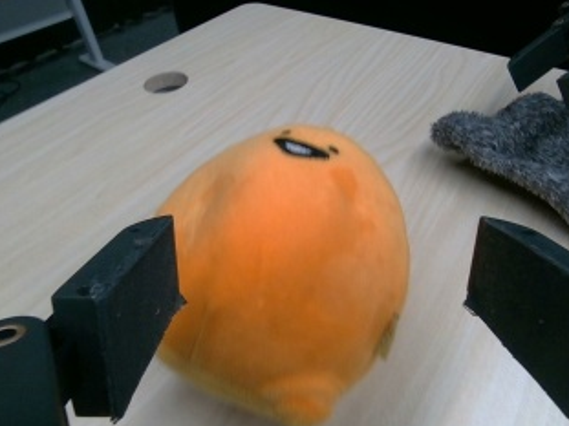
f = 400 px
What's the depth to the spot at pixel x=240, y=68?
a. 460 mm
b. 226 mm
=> a
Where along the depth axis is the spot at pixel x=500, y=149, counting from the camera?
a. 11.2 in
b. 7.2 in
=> a
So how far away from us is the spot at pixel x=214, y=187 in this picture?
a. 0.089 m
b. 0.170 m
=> b
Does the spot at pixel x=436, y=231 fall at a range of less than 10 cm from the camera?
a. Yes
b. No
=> b
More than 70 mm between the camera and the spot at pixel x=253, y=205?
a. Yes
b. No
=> a
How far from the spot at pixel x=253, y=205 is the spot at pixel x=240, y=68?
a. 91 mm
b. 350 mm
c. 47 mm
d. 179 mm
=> b
